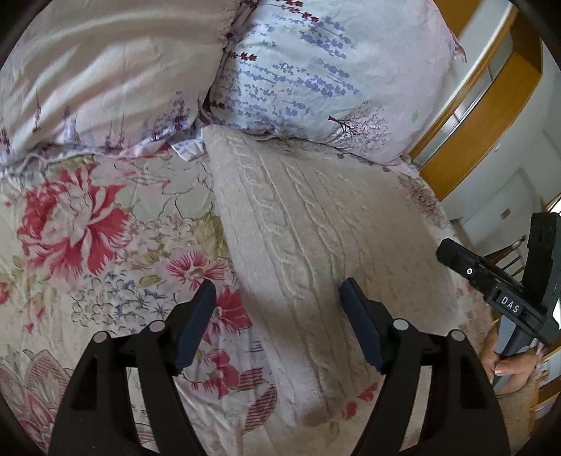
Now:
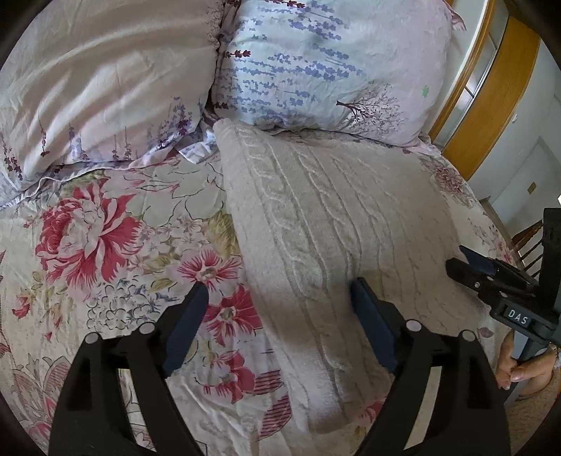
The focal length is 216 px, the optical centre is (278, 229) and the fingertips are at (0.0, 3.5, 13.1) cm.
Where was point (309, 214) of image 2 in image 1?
[296, 221]
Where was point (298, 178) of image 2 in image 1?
[286, 188]
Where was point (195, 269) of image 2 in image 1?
[184, 268]
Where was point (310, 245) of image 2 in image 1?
[296, 248]
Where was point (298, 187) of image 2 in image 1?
[286, 195]
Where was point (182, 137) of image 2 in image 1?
[176, 132]
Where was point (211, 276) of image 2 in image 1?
[199, 277]
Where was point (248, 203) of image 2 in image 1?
[240, 209]
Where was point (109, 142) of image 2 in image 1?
[104, 128]
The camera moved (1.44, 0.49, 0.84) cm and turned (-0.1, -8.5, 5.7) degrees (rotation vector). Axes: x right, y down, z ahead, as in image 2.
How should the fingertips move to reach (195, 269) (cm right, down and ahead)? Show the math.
In image 1: (184, 268)
Lens distortion: small
Without the rotation = (184, 268) rotated by (0.1, 8.5, -5.7) degrees = (224, 273)
Parallax in x = 224 - 195 = 29 px
Pixels from centre = 224 - 278 = -54 px
Depth = (focal length * move right - pixels from centre * move ahead) / parallax = (216 * 1.44 - (-54) * 0.84) / 29 = (311.04 - (-45.36)) / 29 = 356.4 / 29 = 12.3 cm
Right of the camera ≈ -5.1 cm
Down from the camera ≈ 2.4 cm
Offset = (right, down, depth) - fingertips = (-5.1, 2.4, 12.3) - (0.0, 3.5, 13.1) = (-5.1, -1.1, -0.8) cm
Between the fingers? no
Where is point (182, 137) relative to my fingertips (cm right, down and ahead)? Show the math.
In image 1: (176, 132)
Lens distortion: too large to triangulate
Depth by eye ≈ 19.0 cm
Right of the camera ≈ -9.9 cm
Down from the camera ≈ -9.4 cm
Offset = (right, down, depth) - fingertips = (-9.9, -9.4, 19.0) - (0.0, 3.5, 13.1) = (-9.9, -12.9, 5.9) cm
Between the fingers? no
